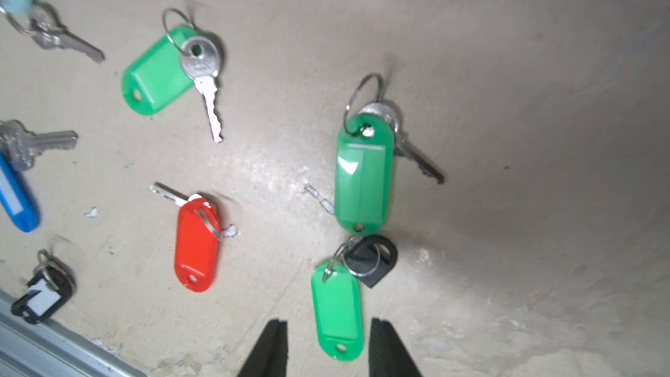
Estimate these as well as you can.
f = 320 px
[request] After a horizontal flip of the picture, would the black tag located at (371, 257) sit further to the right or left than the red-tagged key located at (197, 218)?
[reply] left
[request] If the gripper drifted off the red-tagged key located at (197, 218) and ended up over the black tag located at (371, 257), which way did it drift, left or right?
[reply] right
